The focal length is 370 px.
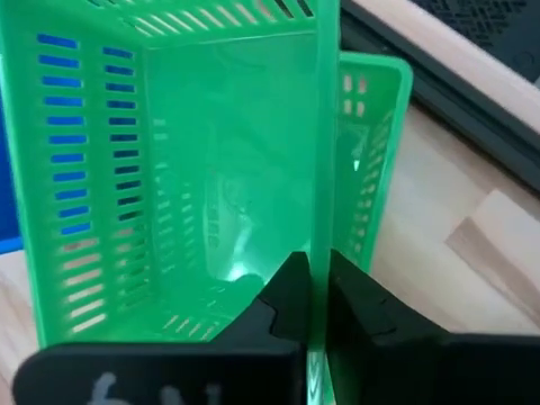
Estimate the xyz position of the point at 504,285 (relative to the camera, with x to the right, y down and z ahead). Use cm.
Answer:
(13.0, 4.6, 19.9)

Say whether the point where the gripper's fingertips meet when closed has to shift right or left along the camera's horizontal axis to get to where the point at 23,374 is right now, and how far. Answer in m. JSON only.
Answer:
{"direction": "left", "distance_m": 0.036}

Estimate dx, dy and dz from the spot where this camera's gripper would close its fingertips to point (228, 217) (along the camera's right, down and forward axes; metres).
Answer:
(-0.031, -0.012, 0.068)

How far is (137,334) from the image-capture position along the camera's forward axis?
16.8 centimetres

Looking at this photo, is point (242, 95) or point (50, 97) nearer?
point (50, 97)

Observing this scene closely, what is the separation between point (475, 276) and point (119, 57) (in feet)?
0.70

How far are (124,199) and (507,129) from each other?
19.9 centimetres

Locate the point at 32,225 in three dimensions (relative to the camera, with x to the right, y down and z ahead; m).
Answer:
(-0.090, 0.009, 0.138)

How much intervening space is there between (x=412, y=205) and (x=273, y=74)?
0.375 feet

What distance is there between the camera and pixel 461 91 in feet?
0.65

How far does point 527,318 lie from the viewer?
0.641 ft

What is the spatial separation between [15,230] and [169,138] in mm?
146

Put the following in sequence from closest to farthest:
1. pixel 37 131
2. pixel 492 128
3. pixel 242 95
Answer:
pixel 37 131
pixel 242 95
pixel 492 128

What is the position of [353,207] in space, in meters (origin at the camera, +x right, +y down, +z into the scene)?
(0.044, 0.003, 0.190)

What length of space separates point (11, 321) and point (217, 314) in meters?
0.20

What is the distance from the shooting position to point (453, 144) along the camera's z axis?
210mm

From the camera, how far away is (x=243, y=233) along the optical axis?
17.7 cm

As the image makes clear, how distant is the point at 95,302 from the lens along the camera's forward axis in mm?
160

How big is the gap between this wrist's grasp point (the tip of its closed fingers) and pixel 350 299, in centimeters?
3.7

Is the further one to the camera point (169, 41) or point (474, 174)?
point (474, 174)

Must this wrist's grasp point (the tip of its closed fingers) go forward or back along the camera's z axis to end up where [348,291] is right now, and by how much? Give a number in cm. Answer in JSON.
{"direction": "back", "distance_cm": 3.3}

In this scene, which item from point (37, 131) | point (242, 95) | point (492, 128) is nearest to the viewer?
point (37, 131)

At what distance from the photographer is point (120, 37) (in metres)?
0.16

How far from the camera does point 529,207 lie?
19.9 cm

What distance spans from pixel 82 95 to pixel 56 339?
9.9cm

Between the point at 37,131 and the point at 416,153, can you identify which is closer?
the point at 37,131

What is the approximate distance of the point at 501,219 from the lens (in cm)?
20.2
